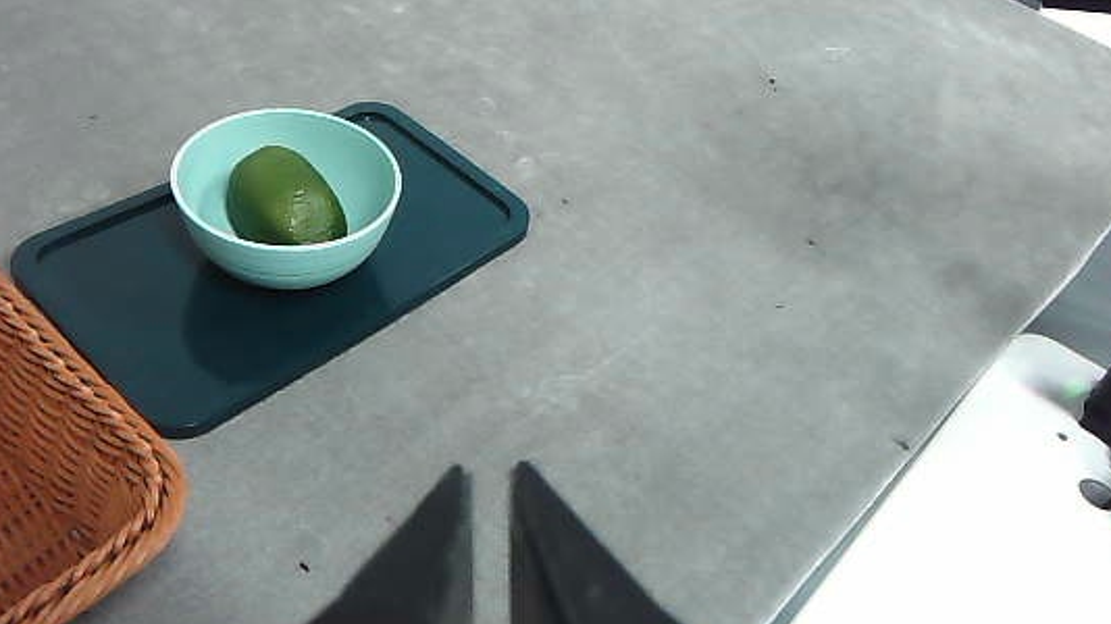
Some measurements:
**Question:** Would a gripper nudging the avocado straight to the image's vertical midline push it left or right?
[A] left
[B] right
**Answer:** [B] right

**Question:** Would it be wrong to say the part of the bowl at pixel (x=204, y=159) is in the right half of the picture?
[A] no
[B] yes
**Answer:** [B] yes

